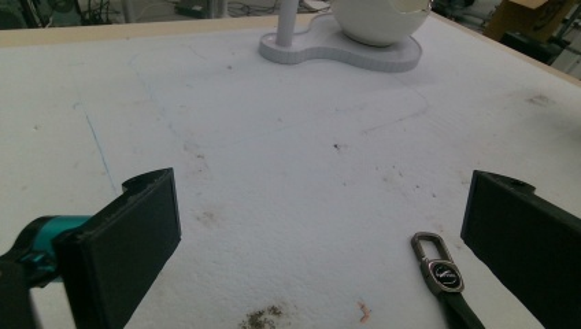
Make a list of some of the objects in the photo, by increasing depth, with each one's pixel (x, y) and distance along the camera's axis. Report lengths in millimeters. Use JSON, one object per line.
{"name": "black keychain strap", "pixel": [443, 277], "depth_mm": 177}
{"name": "white plastic stand", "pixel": [324, 37], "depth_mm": 405}

